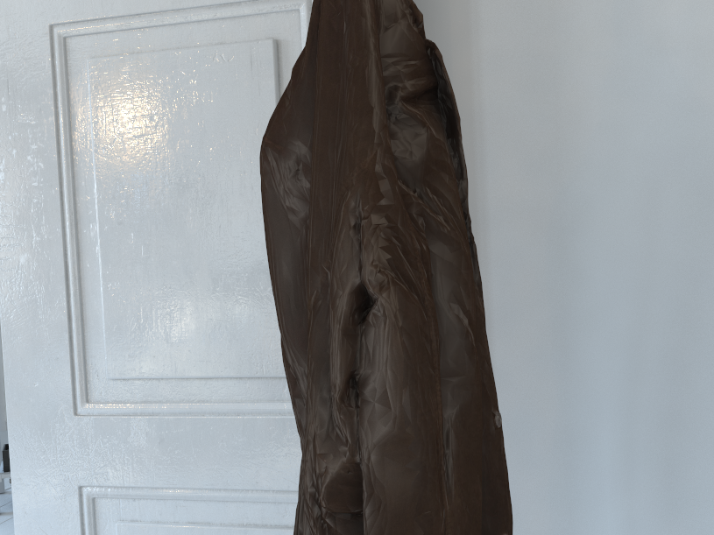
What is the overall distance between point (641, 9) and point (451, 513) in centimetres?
77

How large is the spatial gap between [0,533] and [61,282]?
261 cm

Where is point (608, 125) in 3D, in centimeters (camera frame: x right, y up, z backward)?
(36, 20, -110)

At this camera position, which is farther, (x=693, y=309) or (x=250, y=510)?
(x=250, y=510)

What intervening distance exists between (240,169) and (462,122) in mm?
334

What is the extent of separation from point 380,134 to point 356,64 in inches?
2.9

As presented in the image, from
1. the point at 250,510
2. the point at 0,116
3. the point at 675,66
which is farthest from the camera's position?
the point at 0,116

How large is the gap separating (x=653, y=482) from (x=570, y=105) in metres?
0.56

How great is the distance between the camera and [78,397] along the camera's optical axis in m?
1.23

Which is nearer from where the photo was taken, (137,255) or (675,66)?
(675,66)

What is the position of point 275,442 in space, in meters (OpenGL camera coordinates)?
(-0.12, -0.26, -1.15)

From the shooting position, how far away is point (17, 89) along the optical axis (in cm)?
124

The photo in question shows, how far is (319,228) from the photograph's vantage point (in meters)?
0.73

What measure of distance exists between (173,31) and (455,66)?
423 mm

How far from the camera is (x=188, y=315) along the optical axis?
1.17 m

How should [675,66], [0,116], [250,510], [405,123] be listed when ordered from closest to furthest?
[405,123] < [675,66] < [250,510] < [0,116]

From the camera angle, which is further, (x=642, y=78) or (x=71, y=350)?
(x=71, y=350)

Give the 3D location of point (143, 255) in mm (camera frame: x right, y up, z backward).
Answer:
(-324, 18, -1191)

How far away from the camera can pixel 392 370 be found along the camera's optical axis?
66 cm

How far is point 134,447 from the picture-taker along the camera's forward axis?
120 cm

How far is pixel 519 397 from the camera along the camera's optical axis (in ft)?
3.74

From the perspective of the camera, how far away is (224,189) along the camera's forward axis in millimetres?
1156

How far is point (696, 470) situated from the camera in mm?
1081
